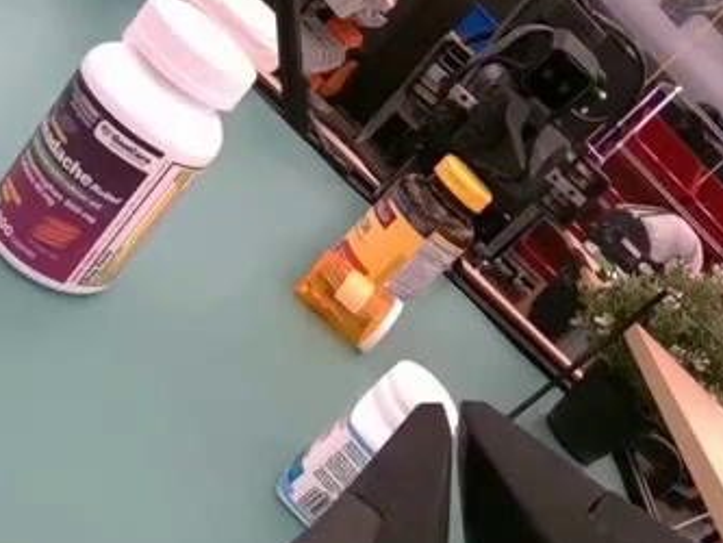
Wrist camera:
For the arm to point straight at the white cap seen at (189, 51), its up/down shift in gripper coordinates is 53 mm up.
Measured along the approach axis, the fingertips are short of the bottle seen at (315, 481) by 175 mm.
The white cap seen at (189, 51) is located 224 mm from the end effector's fingertips.
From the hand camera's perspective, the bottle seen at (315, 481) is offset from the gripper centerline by 131 mm down.
